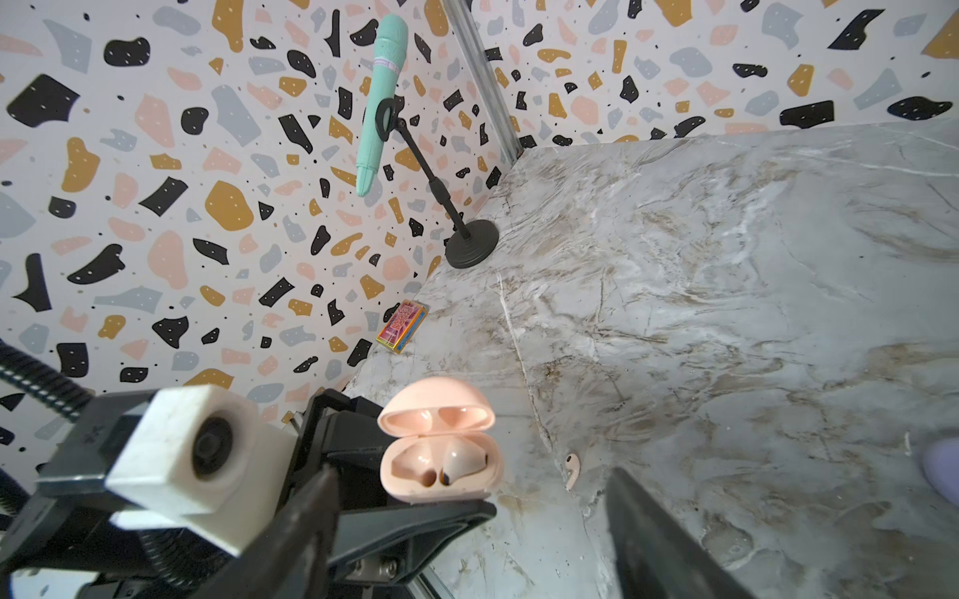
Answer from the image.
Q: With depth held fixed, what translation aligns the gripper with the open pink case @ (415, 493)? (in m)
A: 0.021 m to the left, 0.035 m down
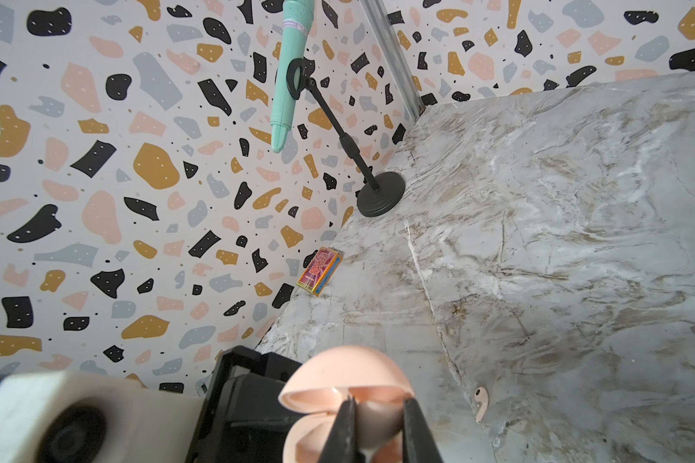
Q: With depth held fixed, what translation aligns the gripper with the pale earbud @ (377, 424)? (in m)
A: 0.000 m to the right, 0.005 m down
